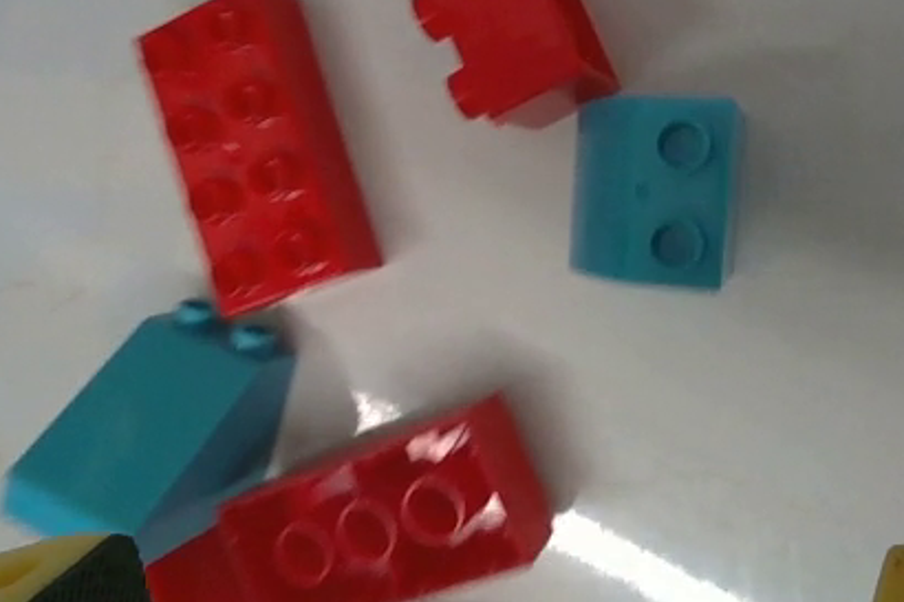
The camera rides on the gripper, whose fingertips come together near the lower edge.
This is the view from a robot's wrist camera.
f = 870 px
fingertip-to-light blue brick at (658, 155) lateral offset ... 1.0 in right
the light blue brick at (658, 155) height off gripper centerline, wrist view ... 1.0 in up
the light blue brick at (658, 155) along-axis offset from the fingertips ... 2.6 in
